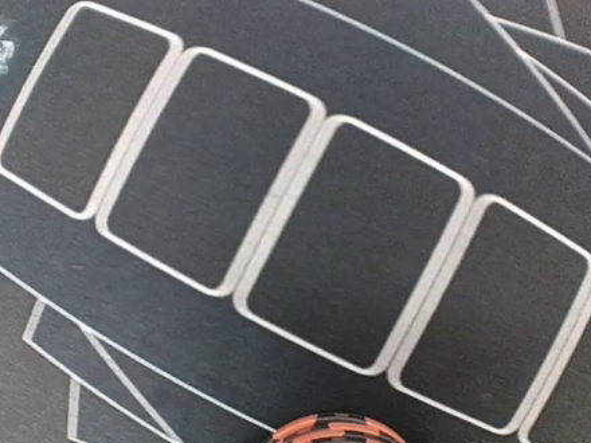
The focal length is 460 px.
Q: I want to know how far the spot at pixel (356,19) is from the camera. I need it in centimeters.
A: 9.5
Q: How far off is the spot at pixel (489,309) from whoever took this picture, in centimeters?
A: 9.1
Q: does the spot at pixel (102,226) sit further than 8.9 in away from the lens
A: nope
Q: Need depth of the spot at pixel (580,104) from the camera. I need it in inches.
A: 3.6
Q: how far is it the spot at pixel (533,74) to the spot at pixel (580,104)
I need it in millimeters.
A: 14
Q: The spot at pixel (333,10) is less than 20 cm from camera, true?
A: yep
